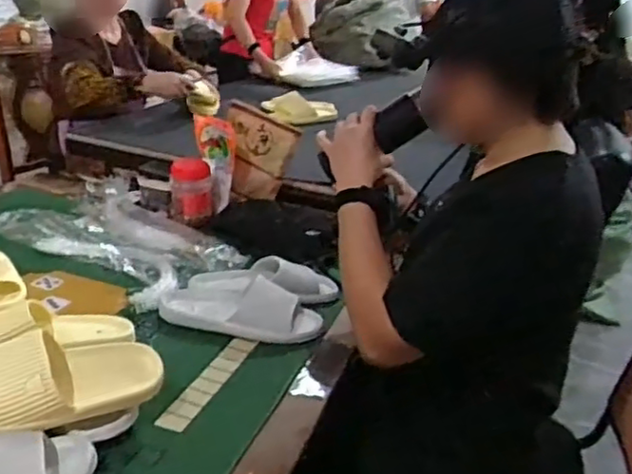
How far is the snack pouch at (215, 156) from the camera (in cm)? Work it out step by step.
Edge pixels: (195, 114), (219, 212)
True span ≈ 24.2 cm
Span in the image = √((219 − 195)² + (212 − 114)²) = 101 px
Focal length ≈ 650 px
Distance = focal length × true span ÷ span in the image = 650 × 24.2 ÷ 101 = 155.7 cm
